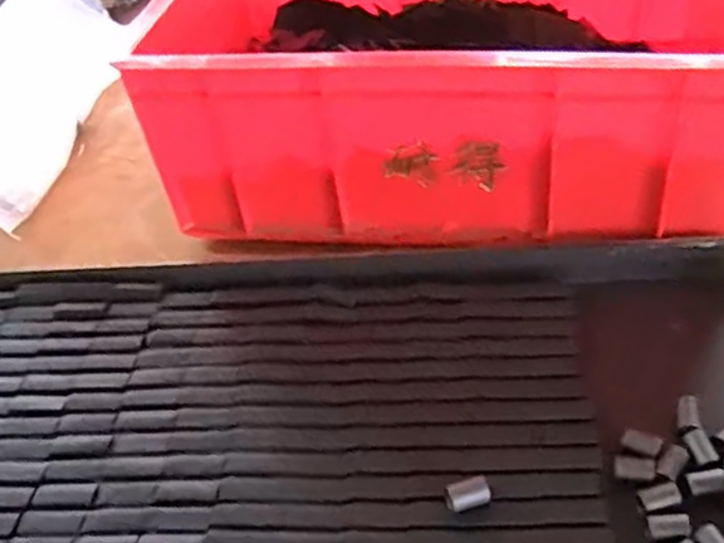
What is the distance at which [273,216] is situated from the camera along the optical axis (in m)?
0.57

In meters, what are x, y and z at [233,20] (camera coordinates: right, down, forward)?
(-0.100, -0.196, 0.645)

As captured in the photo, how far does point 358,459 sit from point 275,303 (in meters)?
0.13

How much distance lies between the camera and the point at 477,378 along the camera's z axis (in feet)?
1.53

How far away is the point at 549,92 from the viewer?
0.46 meters

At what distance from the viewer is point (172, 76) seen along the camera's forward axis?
0.50m

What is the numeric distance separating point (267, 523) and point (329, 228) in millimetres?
220

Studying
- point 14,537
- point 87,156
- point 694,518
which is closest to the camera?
point 694,518

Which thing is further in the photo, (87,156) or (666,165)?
(87,156)

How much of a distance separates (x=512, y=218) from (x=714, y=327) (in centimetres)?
14.4

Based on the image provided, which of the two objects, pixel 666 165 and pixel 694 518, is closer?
pixel 694 518

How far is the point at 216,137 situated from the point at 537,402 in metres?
0.26

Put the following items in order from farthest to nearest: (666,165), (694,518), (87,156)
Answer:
(87,156) > (666,165) > (694,518)

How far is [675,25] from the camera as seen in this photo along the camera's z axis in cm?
69.2

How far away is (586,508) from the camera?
399mm

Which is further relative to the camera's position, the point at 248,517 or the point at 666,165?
the point at 666,165

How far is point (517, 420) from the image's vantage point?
44.1cm

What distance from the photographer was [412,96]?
19.23 inches

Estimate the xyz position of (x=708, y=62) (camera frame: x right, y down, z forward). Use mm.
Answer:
(189, -114, 435)

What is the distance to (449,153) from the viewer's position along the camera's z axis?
0.51m

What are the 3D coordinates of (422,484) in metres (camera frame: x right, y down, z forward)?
(0.032, 0.109, 0.423)

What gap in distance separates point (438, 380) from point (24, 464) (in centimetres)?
23.2

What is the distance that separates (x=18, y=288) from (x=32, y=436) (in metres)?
0.12
